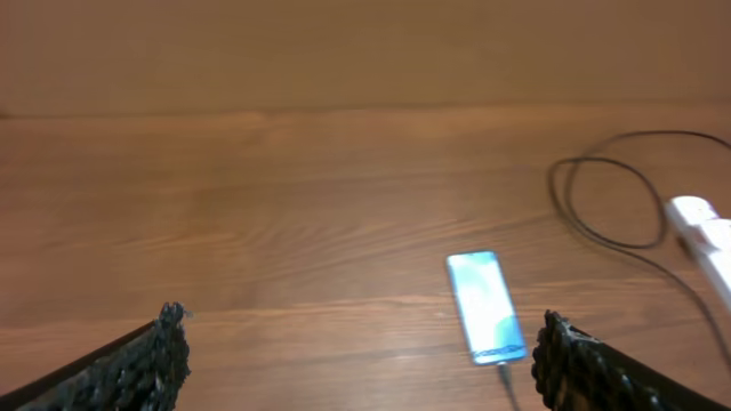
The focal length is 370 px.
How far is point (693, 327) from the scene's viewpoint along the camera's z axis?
21.31 inches

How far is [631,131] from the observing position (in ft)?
2.419

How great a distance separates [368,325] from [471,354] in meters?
0.144

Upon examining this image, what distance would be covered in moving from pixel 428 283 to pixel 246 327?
0.265m

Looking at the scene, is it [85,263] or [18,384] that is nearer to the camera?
[18,384]

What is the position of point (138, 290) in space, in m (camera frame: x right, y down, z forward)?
(-0.321, 0.119, 0.518)

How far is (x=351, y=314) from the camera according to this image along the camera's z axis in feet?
1.709

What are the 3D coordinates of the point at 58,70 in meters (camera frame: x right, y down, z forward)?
(-0.496, -0.219, 0.592)

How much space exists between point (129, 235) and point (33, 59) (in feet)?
1.037

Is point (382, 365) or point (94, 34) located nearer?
point (382, 365)

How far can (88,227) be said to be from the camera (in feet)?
1.845

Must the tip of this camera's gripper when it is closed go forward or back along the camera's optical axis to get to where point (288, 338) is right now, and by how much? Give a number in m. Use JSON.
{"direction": "forward", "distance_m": 0.403}

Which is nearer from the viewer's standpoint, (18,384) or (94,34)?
(18,384)

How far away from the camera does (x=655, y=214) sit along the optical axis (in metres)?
0.640

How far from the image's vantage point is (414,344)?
0.505m

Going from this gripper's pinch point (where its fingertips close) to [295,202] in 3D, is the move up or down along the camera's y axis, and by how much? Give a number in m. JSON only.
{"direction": "up", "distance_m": 0.040}

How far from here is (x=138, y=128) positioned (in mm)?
666

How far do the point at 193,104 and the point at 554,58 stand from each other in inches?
26.07

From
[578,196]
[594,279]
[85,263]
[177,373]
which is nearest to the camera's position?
[177,373]

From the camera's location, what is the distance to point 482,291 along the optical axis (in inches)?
21.41

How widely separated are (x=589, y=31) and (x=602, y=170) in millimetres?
246

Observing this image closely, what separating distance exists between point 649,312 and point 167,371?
66.9cm

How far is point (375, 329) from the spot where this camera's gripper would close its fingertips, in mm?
439

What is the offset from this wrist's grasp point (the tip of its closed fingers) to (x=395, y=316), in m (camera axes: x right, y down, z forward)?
(0.042, 0.122, 0.428)

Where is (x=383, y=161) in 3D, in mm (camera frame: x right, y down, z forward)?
(29, -79, 661)

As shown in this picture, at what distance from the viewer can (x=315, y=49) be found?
0.607m

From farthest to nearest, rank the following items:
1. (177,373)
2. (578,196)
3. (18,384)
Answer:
1. (578,196)
2. (18,384)
3. (177,373)
